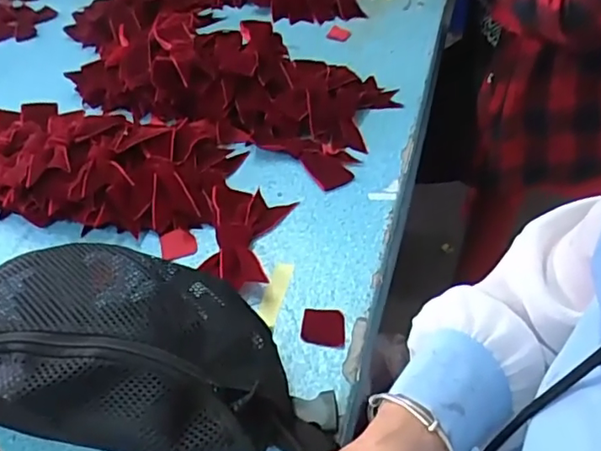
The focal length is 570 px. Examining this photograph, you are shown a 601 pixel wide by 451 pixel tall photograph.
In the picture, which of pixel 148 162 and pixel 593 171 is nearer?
pixel 148 162

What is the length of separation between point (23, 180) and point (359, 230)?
0.324 m

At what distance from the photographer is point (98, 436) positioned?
36.0cm

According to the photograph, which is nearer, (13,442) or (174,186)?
(13,442)

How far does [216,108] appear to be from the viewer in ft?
2.214

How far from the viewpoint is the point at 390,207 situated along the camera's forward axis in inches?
21.56

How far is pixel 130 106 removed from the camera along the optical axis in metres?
0.714

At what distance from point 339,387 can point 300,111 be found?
33.5 centimetres

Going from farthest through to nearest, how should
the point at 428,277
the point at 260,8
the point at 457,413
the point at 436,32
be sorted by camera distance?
the point at 428,277
the point at 260,8
the point at 436,32
the point at 457,413

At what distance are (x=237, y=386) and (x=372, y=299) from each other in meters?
0.148

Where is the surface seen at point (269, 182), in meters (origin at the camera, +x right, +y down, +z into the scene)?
(-0.032, -0.045, 0.593)

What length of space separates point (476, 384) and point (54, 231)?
42.8 centimetres

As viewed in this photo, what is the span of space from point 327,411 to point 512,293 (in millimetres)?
147

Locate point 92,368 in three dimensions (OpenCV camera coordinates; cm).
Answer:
(-12.9, 8.9, 35.2)

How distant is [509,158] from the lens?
0.896 metres

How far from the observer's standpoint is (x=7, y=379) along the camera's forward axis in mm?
356

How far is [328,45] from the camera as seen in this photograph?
0.816 metres

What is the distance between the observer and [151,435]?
0.353 metres

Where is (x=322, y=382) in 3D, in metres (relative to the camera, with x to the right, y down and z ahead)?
(0.016, 0.115, 0.416)

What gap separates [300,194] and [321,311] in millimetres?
151

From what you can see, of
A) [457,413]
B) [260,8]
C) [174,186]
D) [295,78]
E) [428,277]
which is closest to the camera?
[457,413]

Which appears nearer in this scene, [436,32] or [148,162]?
[148,162]

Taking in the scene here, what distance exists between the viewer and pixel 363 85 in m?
0.676
